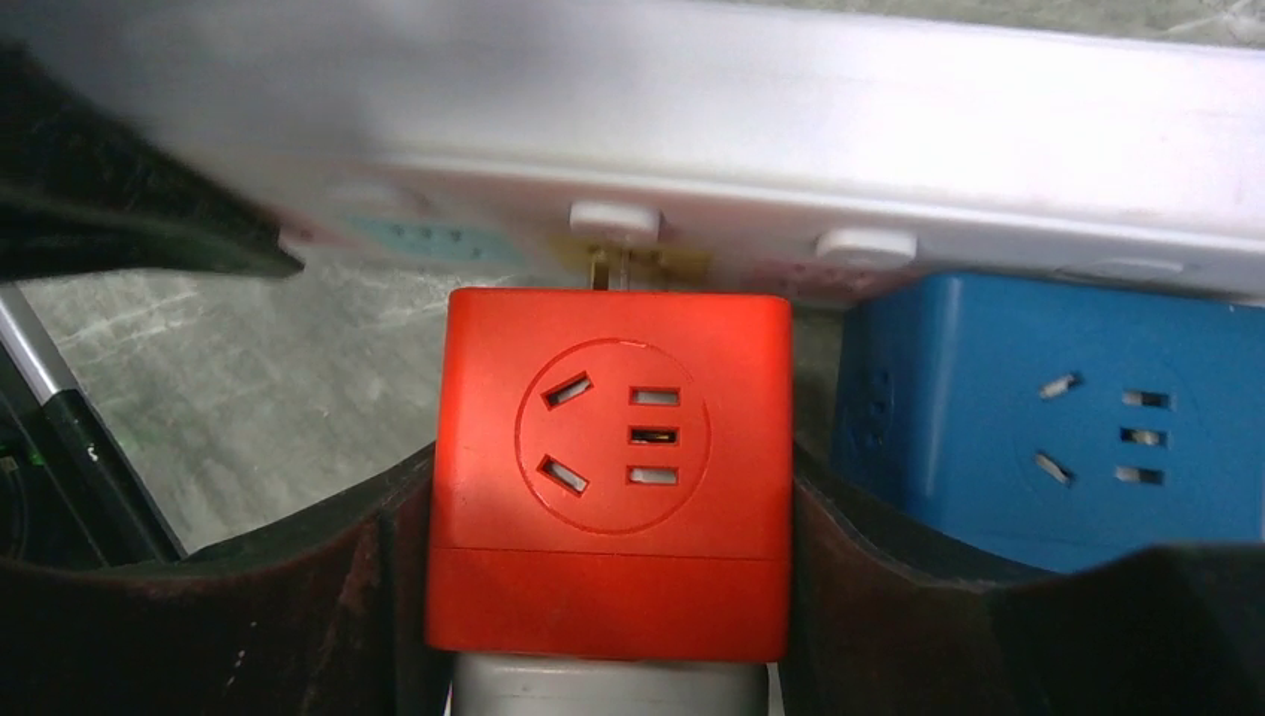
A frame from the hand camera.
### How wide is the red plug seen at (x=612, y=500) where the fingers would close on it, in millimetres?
My estimate is 57 mm.

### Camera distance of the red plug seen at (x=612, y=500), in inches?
Maybe 4.0 in.

